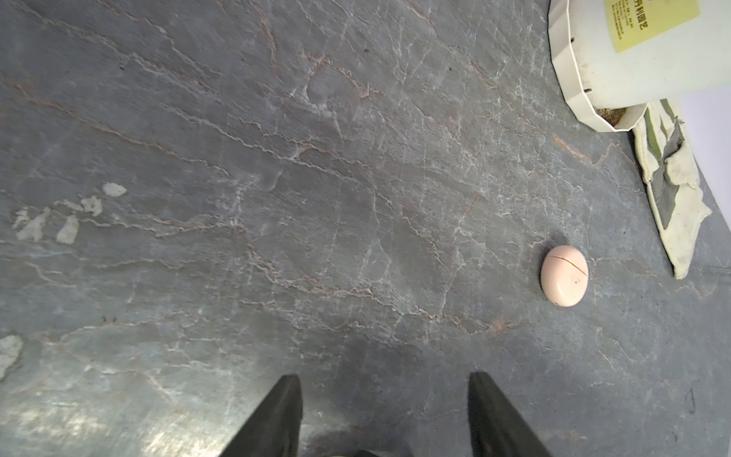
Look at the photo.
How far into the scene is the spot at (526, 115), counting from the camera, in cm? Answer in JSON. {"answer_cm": 25.2}
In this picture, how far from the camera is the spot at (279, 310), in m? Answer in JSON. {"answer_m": 0.167}
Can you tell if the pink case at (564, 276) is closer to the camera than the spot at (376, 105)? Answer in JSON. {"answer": false}
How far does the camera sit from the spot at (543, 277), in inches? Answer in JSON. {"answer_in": 10.2}
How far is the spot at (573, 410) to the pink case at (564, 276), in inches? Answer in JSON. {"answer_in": 5.5}
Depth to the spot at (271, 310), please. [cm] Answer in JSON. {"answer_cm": 16.5}
